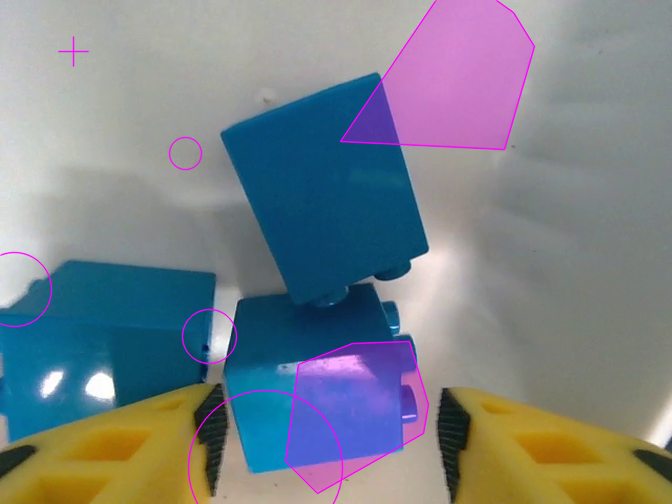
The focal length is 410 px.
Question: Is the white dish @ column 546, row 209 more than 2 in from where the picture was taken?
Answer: yes

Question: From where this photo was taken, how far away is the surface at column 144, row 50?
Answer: approx. 3.9 in

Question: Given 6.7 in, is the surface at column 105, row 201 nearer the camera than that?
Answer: yes

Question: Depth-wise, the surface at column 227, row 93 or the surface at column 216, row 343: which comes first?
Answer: the surface at column 227, row 93

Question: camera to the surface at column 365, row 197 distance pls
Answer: approx. 3.4 in

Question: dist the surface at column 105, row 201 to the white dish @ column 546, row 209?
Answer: approx. 4.5 in

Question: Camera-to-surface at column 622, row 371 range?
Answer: approx. 3.1 in

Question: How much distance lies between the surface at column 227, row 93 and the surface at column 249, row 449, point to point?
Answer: approx. 3.4 in

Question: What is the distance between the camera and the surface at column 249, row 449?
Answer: approx. 3.7 in

